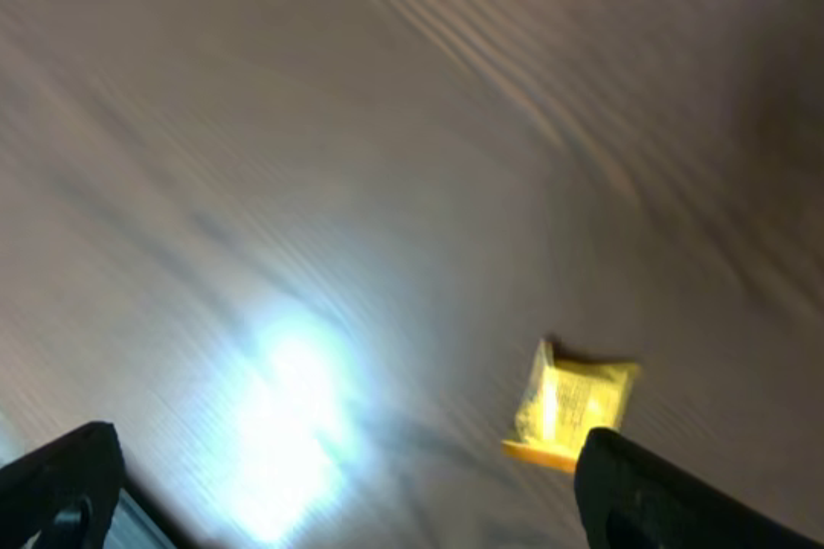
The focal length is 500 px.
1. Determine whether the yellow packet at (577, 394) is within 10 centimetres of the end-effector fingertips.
No.
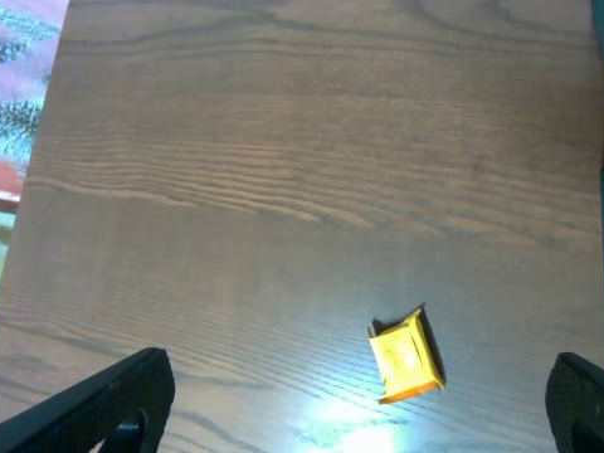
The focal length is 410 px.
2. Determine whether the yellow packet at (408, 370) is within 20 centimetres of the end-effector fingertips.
No.
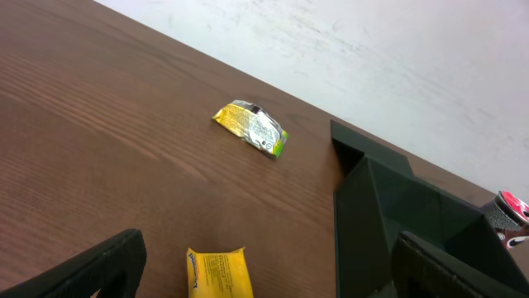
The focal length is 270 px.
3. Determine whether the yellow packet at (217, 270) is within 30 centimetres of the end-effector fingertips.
Yes.
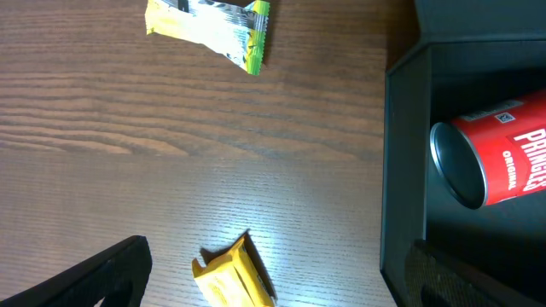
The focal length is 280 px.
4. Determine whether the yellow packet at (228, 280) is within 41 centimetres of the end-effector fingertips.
Yes.
